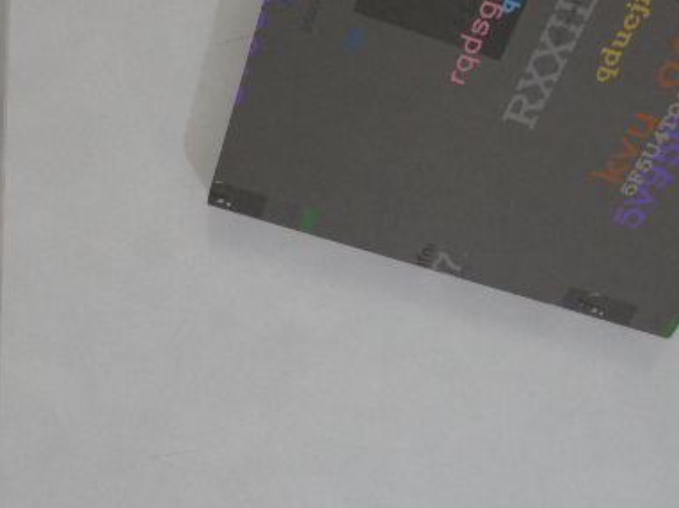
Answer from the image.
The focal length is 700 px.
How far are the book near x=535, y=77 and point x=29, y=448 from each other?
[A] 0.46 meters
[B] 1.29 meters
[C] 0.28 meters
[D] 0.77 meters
C
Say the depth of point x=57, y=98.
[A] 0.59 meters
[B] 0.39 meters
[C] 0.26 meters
C
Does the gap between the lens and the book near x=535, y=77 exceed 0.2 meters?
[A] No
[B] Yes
B
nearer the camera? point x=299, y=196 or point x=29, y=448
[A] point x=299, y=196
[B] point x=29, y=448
A
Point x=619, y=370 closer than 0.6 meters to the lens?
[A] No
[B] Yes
B
